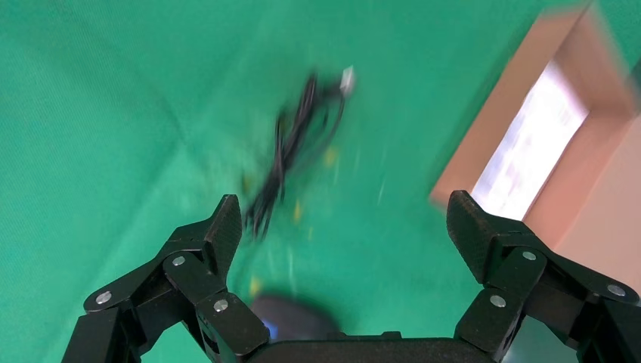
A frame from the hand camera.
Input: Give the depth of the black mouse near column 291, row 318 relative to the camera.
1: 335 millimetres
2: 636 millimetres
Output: 1
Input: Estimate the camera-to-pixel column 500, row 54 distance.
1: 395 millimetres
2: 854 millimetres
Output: 1
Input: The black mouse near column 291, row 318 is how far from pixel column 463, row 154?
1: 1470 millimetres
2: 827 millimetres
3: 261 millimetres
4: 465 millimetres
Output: 3
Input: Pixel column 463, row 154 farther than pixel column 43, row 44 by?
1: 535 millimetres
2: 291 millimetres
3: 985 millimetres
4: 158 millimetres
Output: 4
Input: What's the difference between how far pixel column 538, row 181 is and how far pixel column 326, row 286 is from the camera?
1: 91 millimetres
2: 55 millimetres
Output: 1
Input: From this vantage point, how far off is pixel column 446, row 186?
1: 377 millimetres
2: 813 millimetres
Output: 1
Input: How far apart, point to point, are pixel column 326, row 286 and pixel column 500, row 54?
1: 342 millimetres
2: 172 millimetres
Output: 1
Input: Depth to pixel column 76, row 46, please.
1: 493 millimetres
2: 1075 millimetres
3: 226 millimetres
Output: 3
